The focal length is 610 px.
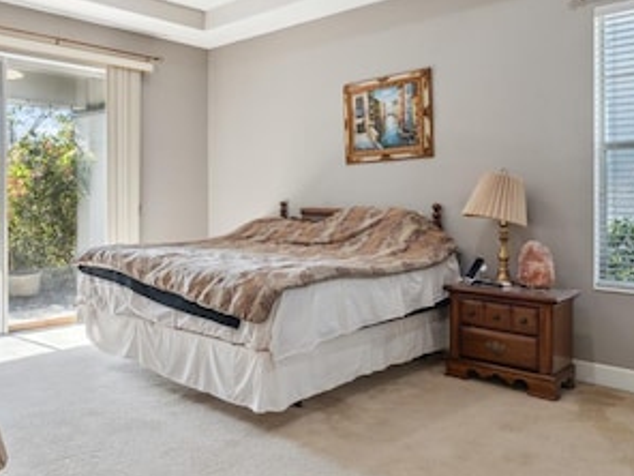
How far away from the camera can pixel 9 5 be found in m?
4.33

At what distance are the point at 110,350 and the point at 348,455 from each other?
1827 millimetres

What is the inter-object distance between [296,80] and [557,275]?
2.63 m

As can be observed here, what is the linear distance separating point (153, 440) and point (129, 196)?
3.01m

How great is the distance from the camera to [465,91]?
4385 millimetres

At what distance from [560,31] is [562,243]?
1307 millimetres

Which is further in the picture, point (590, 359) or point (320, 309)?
point (590, 359)

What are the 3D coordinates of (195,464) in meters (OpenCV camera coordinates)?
(-0.52, 0.94, 2.61)

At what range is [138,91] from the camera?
535cm

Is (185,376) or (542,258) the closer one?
(185,376)

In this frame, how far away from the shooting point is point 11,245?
15.4 feet

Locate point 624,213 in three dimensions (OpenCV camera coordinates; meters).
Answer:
(1.74, -0.17, 3.89)

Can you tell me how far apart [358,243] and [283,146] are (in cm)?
148

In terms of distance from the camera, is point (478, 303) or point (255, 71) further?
point (255, 71)

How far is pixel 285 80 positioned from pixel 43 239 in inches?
101

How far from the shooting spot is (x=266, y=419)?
315cm

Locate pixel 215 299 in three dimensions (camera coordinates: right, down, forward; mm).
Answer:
(-517, 295, 3022)

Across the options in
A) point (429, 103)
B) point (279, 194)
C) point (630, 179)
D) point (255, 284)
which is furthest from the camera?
point (279, 194)

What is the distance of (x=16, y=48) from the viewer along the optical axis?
4.45 m

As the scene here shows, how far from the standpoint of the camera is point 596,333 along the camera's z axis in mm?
3985

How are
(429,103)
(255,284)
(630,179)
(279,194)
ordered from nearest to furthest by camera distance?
(255,284) < (630,179) < (429,103) < (279,194)

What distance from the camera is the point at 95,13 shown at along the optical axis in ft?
15.4

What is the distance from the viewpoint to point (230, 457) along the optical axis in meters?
2.69
